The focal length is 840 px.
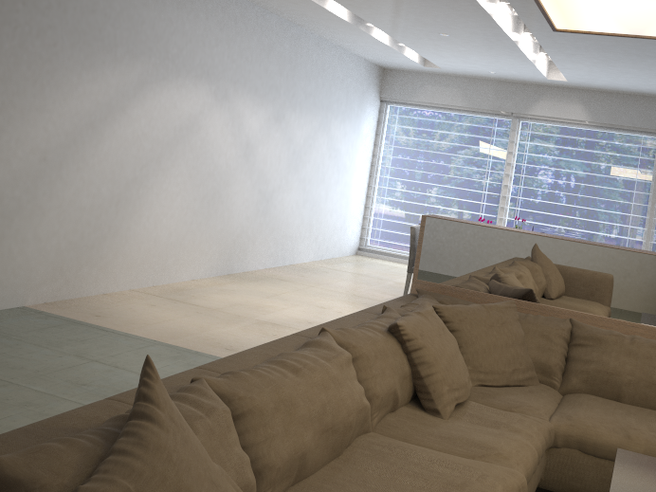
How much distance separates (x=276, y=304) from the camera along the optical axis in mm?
6777

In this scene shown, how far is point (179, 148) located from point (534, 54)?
12.9ft

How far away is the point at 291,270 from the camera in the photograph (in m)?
8.81

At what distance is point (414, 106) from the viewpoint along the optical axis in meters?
11.0

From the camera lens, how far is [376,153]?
36.5 feet

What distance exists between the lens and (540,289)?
401cm

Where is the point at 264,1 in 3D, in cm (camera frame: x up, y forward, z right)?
(215, 720, -57)

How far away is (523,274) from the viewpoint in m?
4.03

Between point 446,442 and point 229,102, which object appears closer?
point 446,442

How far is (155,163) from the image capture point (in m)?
6.47

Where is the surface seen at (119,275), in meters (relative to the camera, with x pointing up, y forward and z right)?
(-0.21, 6.32, -1.55)

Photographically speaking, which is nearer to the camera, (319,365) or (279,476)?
(279,476)

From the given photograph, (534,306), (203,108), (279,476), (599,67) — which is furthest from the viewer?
(599,67)

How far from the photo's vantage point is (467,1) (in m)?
5.95

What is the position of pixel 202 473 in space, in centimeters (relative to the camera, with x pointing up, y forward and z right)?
(-41, 159, -23)

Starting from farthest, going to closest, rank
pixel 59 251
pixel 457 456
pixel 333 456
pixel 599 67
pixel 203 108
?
pixel 599 67 → pixel 203 108 → pixel 59 251 → pixel 457 456 → pixel 333 456

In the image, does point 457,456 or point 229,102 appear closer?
point 457,456

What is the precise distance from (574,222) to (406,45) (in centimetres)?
331

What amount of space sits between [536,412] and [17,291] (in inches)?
136

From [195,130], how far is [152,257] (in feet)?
3.64

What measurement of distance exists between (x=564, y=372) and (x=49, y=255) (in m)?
3.43

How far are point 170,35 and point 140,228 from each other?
1500 millimetres

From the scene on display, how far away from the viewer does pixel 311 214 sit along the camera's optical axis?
31.3 feet
